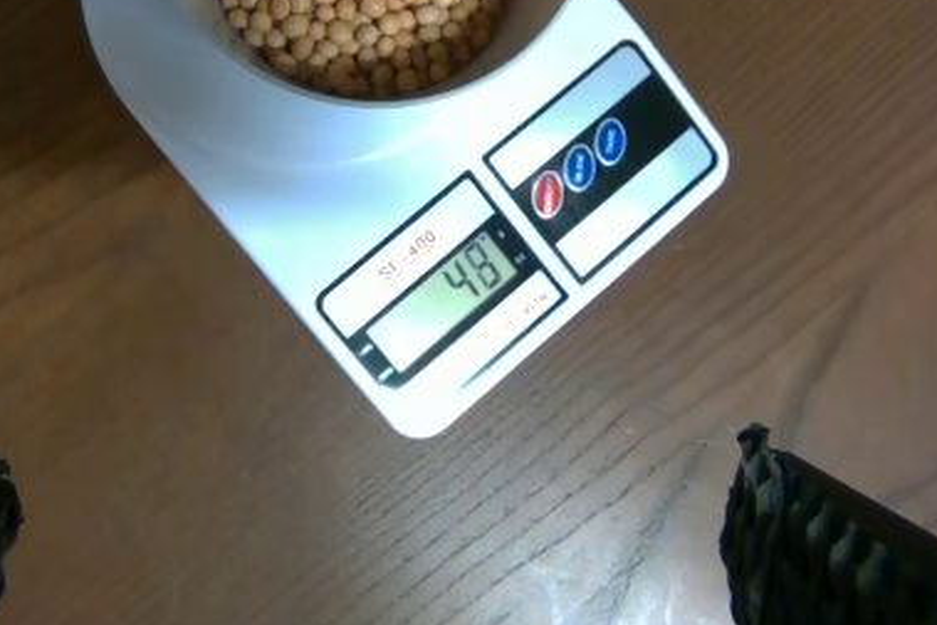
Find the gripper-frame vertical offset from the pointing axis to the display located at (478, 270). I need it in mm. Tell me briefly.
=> It's 62 mm down in the gripper's frame.
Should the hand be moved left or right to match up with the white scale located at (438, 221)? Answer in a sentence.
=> From the hand's current position, the white scale located at (438, 221) is to the right.
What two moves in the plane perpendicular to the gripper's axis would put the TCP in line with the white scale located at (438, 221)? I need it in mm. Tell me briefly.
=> Shift 20 mm to the right and 47 mm down.
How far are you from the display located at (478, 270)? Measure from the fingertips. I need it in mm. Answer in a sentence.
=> The display located at (478, 270) lies roughly 175 mm from the fingertips.
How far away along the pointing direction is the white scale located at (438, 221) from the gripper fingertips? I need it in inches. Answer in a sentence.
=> In the pointing direction, the distance still to close between the jaws and the white scale located at (438, 221) is 6.5 in.
